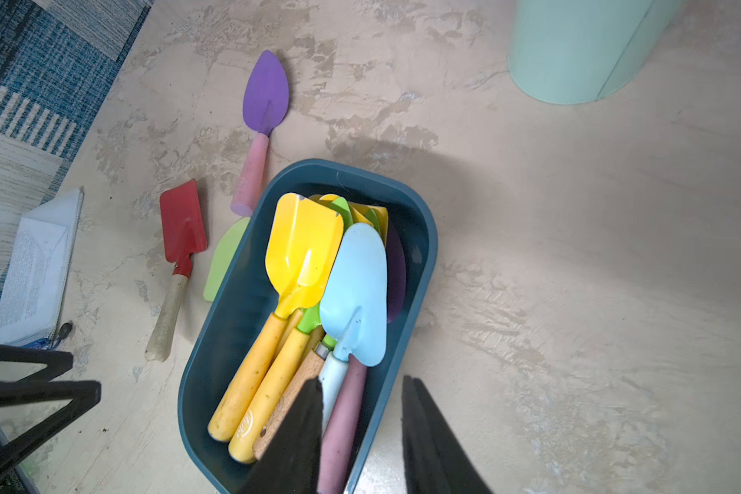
the yellow shovel at [305, 236] is the destination; in depth from the camera, the purple shovel at [265, 97] goes closer
Direction to move the gripper sideways, toward the yellow shovel at [305, 236]: left.
In the image, the sideways direction away from the purple shovel at [265, 97] for the gripper is right.
For the purple shovel at [265, 97] versus the light blue shovel at [352, 308] in the camera frame, the vertical direction is up.
